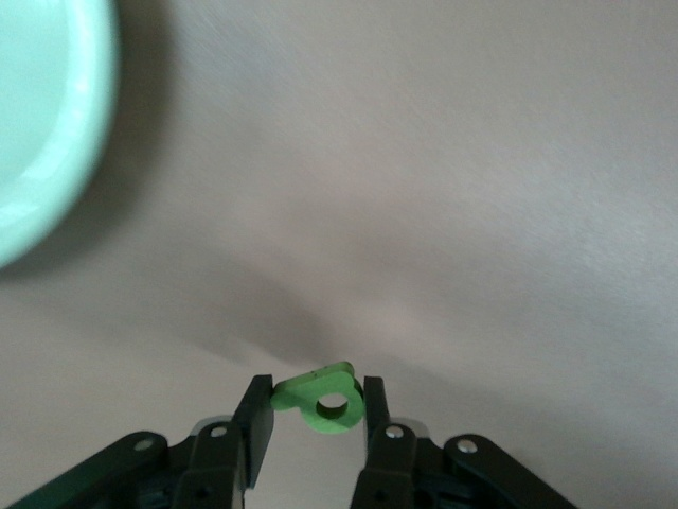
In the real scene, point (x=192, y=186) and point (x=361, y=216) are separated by 7.3 centimetres, point to point.
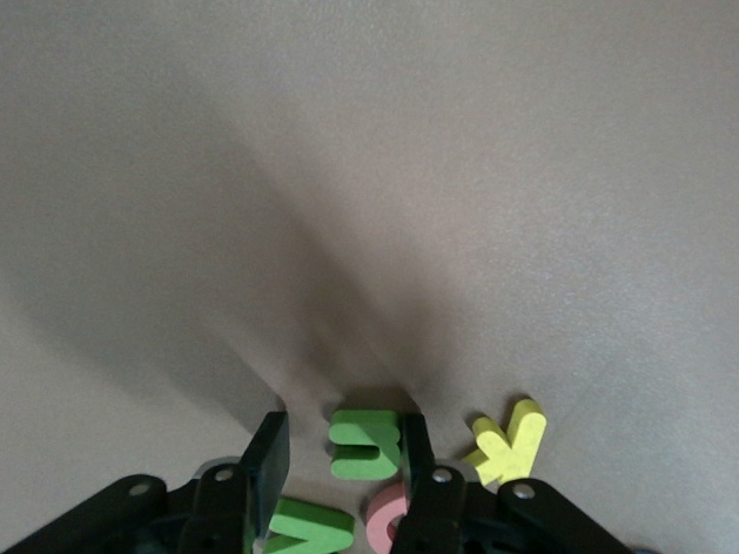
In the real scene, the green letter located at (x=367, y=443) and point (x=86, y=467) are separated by 10.8 centimetres, point to point.
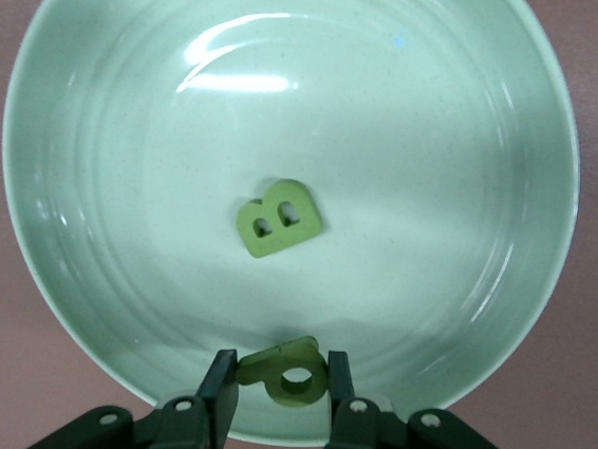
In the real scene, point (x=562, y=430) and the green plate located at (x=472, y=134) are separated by 15.0 centimetres, point to point.
